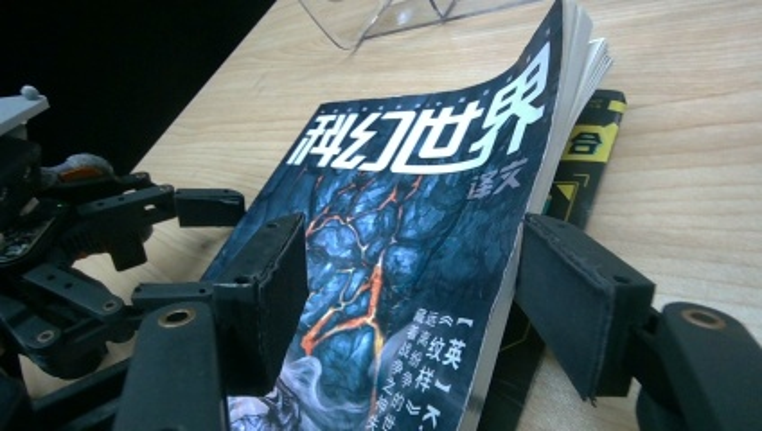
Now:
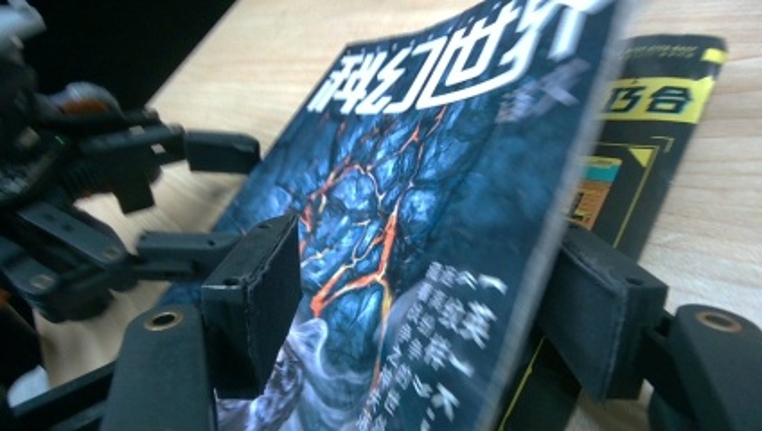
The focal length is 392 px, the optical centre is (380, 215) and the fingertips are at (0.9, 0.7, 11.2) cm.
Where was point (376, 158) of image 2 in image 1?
[355, 212]
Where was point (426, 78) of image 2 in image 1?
[399, 145]
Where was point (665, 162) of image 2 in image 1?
[585, 195]
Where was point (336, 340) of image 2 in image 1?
[331, 375]
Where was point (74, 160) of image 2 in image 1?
[73, 224]
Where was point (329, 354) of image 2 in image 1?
[325, 388]
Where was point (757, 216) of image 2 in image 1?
[654, 235]
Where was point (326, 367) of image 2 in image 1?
[322, 400]
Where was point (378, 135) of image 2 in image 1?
[355, 190]
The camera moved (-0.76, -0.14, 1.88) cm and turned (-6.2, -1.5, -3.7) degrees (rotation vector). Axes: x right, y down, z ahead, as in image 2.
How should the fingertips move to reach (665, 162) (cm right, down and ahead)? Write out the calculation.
Same point in image 1: (585, 195)
Lens distortion: small
With the camera's turn undone = (585, 195) rotated by (6.2, 1.5, 3.7) degrees = (603, 166)
Shift in x = 603 - 665 = -62 px
Pixels from centre = 603 - 380 = 223 px
Depth = (focal length * move right - pixels from centre * move ahead) / shift = (392 * (-0.76) - 223 * 1.88) / (-62) = (-297.92 - 419.24) / (-62) = -717.16 / (-62) = 11.6 cm
Right of the camera = (x - centre x) * depth / focal length = (665 - 380) * 11.6 / 392 = 8.4 cm
Down from the camera = (y - centre y) * depth / focal length = (162 - 215) * 11.6 / 392 = -1.6 cm
From the fingertips = (right, down, depth) - fingertips = (8.4, -1.6, 11.6) - (0.9, 0.7, 11.2) = (7.5, -2.3, 0.4) cm
Is that point where the fingertips would close? no
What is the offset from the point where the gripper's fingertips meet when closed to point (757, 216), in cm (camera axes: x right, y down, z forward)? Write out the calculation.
Same point in image 1: (654, 235)
Lens distortion: small
With the camera's turn undone = (654, 235) rotated by (6.2, 1.5, 3.7) degrees = (668, 211)
Shift in x = 668 - 757 = -89 px
Pixels from centre = 668 - 380 = 288 px
Depth = (focal length * move right - pixels from centre * move ahead) / shift = (392 * (-0.76) - 288 * 1.88) / (-89) = (-297.92 - 541.44) / (-89) = -839.36 / (-89) = 9.4 cm
Right of the camera = (x - centre x) * depth / focal length = (757 - 380) * 9.4 / 392 = 9.0 cm
Down from the camera = (y - centre y) * depth / focal length = (216 - 215) * 9.4 / 392 = 0.0 cm
From the fingertips = (right, down, depth) - fingertips = (9.0, 0.0, 9.4) - (0.9, 0.7, 11.2) = (8.1, -0.7, -1.8) cm
Is that point where the fingertips would close? no
